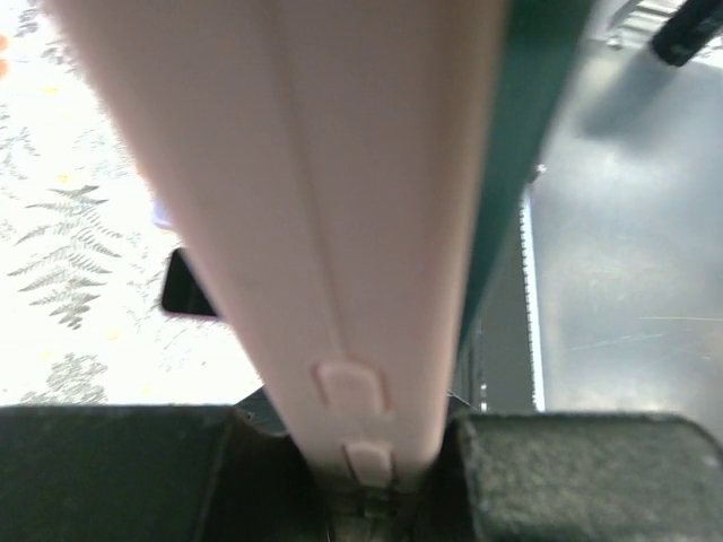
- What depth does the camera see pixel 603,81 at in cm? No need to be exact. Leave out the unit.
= 65
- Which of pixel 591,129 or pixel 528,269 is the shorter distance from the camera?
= pixel 528,269
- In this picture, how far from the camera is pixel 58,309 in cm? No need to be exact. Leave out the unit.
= 41
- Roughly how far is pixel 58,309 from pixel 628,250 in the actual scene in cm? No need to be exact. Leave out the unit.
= 64
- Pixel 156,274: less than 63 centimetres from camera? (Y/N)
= Y
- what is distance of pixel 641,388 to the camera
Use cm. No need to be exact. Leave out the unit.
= 48
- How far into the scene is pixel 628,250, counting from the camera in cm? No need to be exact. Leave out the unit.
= 55
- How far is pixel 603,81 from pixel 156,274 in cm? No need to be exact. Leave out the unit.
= 67
